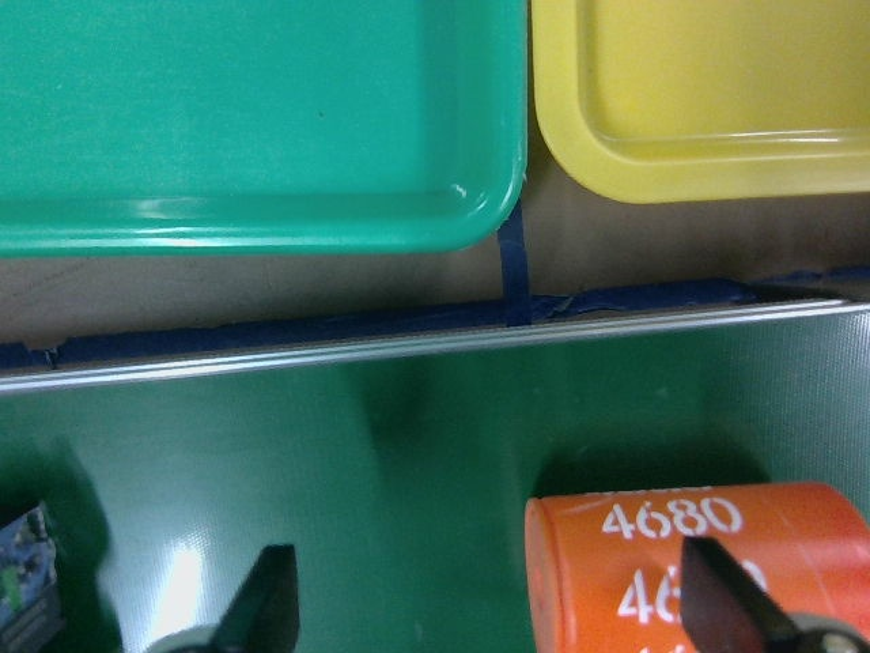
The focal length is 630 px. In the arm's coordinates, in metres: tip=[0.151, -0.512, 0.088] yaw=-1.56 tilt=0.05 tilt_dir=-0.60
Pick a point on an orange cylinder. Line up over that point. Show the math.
Orange cylinder: at (602, 551)
Going straight down, the gripper lands at: (475, 516)
Error right in the picture ~ 0.029 m
Error up in the picture ~ 0.002 m
Picture right, in the arm's axes = (cos(yaw), sin(yaw)) = (cos(-1.56), sin(-1.56)) = (0.011, -1.000)
Picture up, in the arm's axes = (-sin(yaw), cos(yaw)) = (1.000, 0.011)
Move = error right * picture right + error up * picture up = 0.029 * (0.011, -1.000) + 0.002 * (1.000, 0.011) = (0.002, -0.029) m
Goal = tip + move = (0.151, -0.512) + (0.002, -0.029) = (0.153, -0.541) m
Length of the move = sqrt(0.002**2 + (-0.029)**2) = 0.029 m
Lined up to begin with (within 0.02 m)? 0.029 >= 0.02, so no
